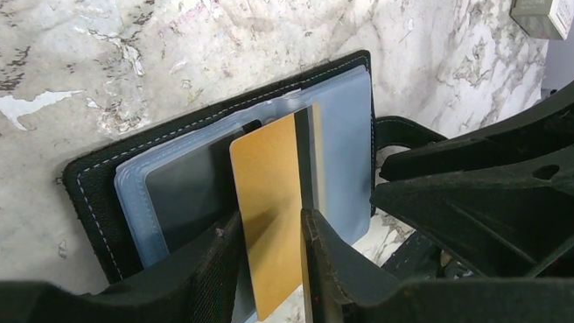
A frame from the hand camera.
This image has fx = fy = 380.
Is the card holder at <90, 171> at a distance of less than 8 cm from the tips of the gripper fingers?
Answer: Yes.
